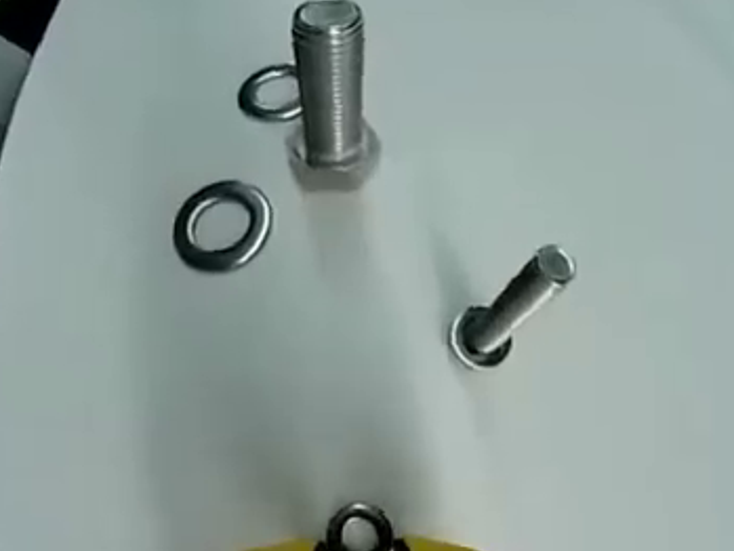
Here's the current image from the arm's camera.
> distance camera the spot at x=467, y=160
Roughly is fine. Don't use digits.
One hundred sixty-seven millimetres.
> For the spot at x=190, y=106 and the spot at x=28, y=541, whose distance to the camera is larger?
The spot at x=190, y=106.
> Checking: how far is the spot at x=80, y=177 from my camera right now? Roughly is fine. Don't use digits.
One hundred sixty-five millimetres.
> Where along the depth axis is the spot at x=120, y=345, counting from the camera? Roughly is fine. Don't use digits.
One hundred thirty-five millimetres.
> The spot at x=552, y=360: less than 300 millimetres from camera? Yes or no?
Yes.
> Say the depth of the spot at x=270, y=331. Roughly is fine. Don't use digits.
One hundred thirty-eight millimetres.
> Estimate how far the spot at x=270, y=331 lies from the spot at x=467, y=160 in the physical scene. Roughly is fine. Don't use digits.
Ninety-eight millimetres.
